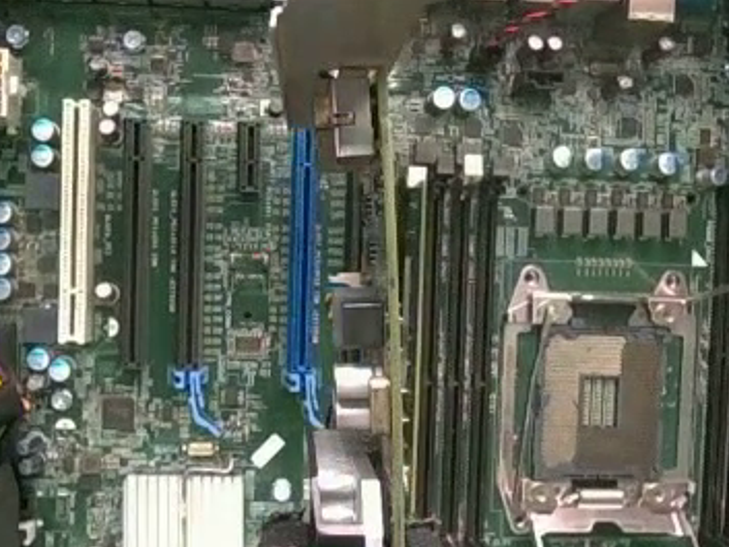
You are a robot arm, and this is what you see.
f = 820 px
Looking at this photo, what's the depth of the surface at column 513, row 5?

~12.1 in

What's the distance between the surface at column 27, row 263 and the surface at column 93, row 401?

~2.2 in

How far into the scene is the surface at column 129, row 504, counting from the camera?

~11.4 in

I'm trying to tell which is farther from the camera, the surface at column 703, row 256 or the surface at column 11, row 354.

the surface at column 703, row 256

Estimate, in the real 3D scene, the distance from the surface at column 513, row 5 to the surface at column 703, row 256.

~4.8 in

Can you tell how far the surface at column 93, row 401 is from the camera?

~11.5 in

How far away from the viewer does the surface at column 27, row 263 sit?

~11.3 in

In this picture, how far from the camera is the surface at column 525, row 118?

~12.4 in

